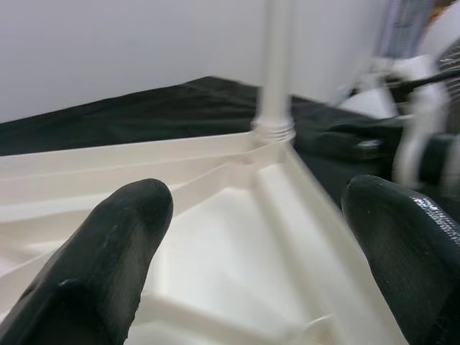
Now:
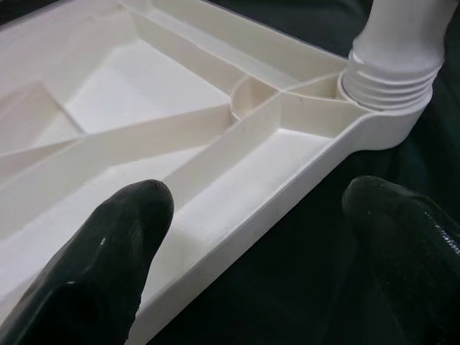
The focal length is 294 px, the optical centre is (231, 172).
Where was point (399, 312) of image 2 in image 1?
on the gripper
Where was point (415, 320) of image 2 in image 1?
on the gripper
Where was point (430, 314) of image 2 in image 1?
on the gripper
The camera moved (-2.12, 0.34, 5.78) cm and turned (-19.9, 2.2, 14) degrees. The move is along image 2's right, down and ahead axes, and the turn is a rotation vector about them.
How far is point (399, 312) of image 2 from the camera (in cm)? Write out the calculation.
In image 1: it moves with the camera, so can't triangulate
Depth by eye ~ 7.1 cm
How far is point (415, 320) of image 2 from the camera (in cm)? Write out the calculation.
In image 1: it moves with the camera, so can't triangulate
Depth by eye ~ 6.6 cm
